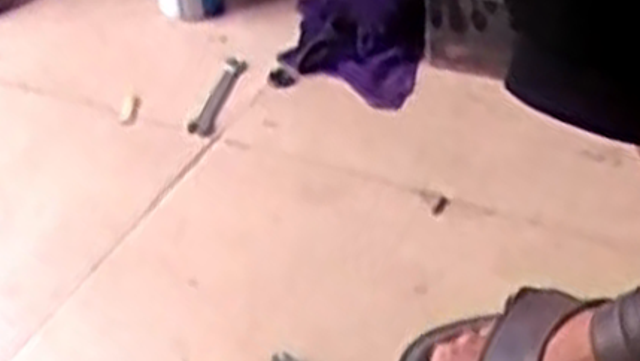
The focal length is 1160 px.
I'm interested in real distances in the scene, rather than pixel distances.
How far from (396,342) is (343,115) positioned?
11.72 inches

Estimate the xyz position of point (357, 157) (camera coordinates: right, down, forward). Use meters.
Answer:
(0.032, -0.020, 1.000)

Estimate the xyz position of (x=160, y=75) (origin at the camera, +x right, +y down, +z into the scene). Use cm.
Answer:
(-15.5, -10.2, 114.1)

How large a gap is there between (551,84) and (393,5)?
1.787 ft

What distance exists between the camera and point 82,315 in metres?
0.864

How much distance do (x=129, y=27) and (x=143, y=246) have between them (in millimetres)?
342

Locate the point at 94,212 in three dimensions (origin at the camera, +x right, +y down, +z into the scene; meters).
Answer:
(-0.188, 0.027, 0.977)

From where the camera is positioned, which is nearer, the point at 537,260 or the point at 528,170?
the point at 537,260

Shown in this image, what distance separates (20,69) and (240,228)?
0.353 m

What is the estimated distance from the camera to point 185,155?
102.6cm

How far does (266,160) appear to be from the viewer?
100.5 cm

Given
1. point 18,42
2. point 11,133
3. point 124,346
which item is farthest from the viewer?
point 18,42

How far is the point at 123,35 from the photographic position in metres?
1.182

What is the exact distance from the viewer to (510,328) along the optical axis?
73.6 cm

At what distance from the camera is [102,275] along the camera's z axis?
2.956 ft

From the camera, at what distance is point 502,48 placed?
1.063 metres

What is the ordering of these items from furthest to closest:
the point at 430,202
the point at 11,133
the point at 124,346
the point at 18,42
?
1. the point at 18,42
2. the point at 11,133
3. the point at 430,202
4. the point at 124,346

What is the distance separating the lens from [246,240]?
0.917 metres

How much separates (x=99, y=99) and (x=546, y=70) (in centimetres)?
62.4

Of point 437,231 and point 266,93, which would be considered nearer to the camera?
point 437,231

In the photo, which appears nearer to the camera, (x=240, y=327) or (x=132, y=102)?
(x=240, y=327)

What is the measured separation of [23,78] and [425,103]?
0.394 m

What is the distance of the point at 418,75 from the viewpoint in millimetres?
1089
